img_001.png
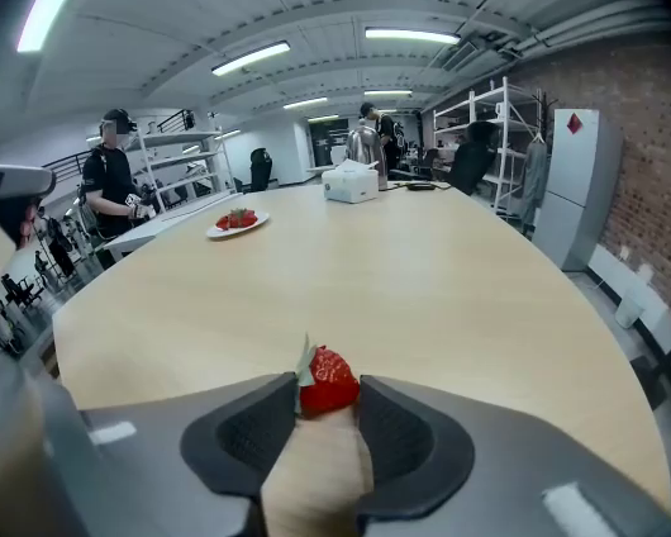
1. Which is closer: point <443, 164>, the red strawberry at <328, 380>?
The red strawberry at <328, 380>.
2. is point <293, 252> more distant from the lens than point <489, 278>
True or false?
True.
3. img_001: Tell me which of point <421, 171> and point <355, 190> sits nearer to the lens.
Point <355, 190>.
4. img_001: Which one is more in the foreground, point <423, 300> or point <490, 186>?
Point <423, 300>.
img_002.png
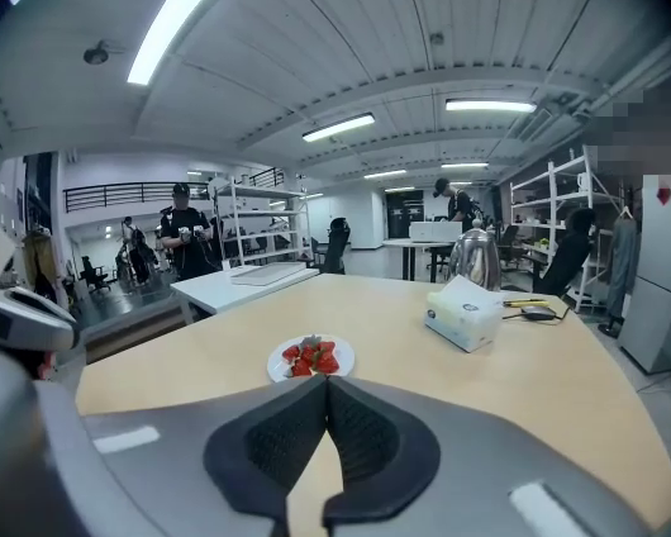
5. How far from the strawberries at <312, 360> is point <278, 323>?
Approximately 8.5 inches.
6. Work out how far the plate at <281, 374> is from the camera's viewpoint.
Approximately 10.9 inches.
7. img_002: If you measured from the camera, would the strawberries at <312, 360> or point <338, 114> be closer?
The strawberries at <312, 360>.
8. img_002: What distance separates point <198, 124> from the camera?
Approximately 85.4 inches.
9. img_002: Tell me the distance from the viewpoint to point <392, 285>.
Approximately 27.7 inches.
